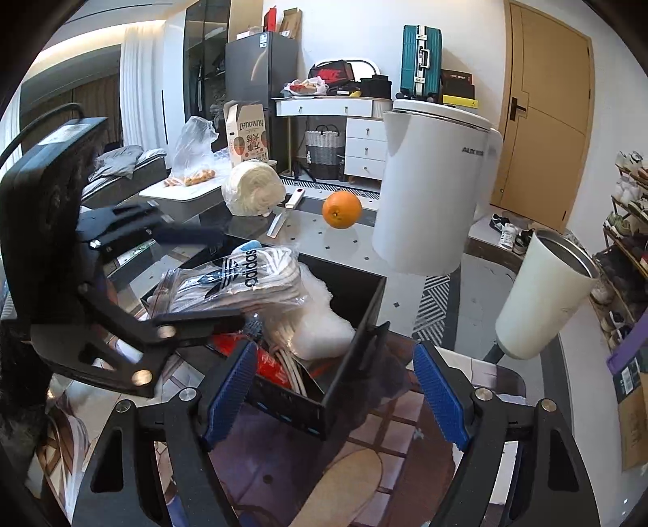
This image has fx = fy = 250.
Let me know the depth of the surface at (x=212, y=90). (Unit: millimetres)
I'd estimate 1813 mm.
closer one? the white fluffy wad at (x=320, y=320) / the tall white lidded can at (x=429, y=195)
It looks like the white fluffy wad is nearer.
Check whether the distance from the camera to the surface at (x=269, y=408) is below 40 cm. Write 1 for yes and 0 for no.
1
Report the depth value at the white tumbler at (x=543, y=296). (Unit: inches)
It's 6.5 in away.
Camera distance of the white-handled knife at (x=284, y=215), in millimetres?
The white-handled knife at (x=284, y=215) sits about 454 mm away.
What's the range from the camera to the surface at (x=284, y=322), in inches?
It's about 6.7 in away.
